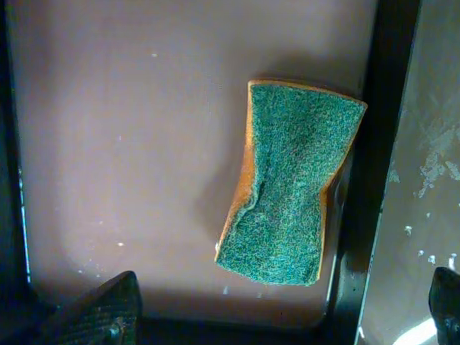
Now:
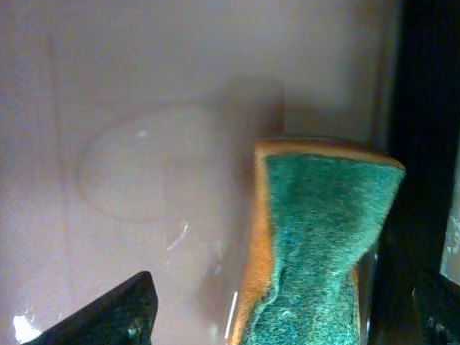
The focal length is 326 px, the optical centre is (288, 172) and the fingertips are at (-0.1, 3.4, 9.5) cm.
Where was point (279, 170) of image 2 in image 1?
[260, 95]
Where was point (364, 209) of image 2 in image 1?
[327, 134]
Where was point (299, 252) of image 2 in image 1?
[275, 167]
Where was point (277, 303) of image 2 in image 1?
[255, 209]
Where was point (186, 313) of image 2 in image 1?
[190, 215]
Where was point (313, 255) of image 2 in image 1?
[284, 169]
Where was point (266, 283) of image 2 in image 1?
[248, 192]
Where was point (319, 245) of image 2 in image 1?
[289, 161]
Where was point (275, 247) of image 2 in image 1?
[256, 161]
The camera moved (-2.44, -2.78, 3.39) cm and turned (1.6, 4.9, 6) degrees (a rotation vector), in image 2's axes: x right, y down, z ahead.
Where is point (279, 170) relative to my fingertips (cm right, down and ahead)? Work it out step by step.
In image 1: (260, 95)
Lens distortion: small
Corrected for the turn = (260, 95) rotated by (-1.6, -4.9, -6) degrees = (224, 108)
Parallax in y = 108 - 170 = -62 px
Pixels from centre = 108 - 172 = -64 px
Depth = (focal length · move down - pixels from centre · move ahead) / parallax = (326 · (-2.78) - (-64) · 3.39) / (-62) = (-906.28 - (-216.96)) / (-62) = -689.32 / (-62) = 11.1 cm
Right of the camera = (x - centre x) · depth / focal length = (279 - 288) · 11.1 / 326 = -0.3 cm
Down from the camera = (y - centre y) · depth / focal length = (170 - 172) · 11.1 / 326 = -0.1 cm
From the fingertips = (right, down, depth) - fingertips = (-0.3, -0.1, 11.1) - (-0.1, 3.4, 9.5) = (-0.2, -3.5, 1.6) cm
If I closed now, would that point be between the fingertips? no
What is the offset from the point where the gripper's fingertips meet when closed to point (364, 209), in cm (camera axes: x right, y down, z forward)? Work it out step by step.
In image 1: (327, 134)
Lens distortion: small
Corrected for the turn = (327, 134) rotated by (-1.6, -4.9, -6) degrees = (295, 141)
Parallax in x = 295 - 364 = -69 px
Pixels from centre = 295 - 288 = 7 px
Depth = (focal length · move right - pixels from centre · move ahead) / parallax = (326 · (-2.44) - 7 · 3.39) / (-69) = (-795.44 - 23.73) / (-69) = -819.17 / (-69) = 11.9 cm
Right of the camera = (x - centre x) · depth / focal length = (364 - 288) · 11.9 / 326 = 2.8 cm
Down from the camera = (y - centre y) · depth / focal length = (209 - 172) · 11.9 / 326 = 1.4 cm
From the fingertips = (right, down, depth) - fingertips = (2.8, 1.4, 11.9) - (-0.1, 3.4, 9.5) = (2.9, -2.0, 2.4) cm
If I closed now, would that point be between the fingertips? no
